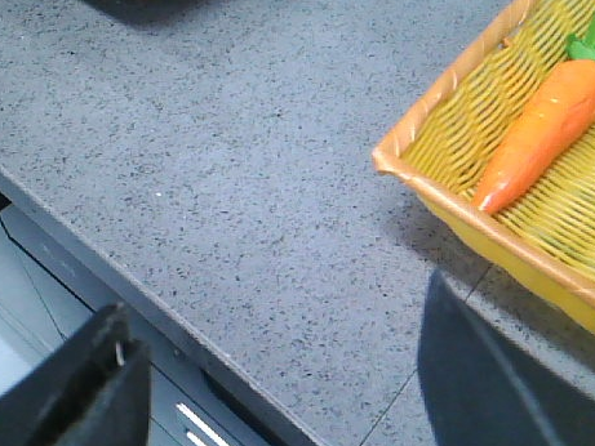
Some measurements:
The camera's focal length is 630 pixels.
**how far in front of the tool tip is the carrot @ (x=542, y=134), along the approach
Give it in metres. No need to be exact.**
0.26 meters.

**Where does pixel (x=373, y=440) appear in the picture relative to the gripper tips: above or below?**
Below.

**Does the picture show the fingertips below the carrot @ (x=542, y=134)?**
Yes.

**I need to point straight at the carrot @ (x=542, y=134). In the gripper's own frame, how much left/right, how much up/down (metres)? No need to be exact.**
0.16 meters to the right, 0.04 meters down.

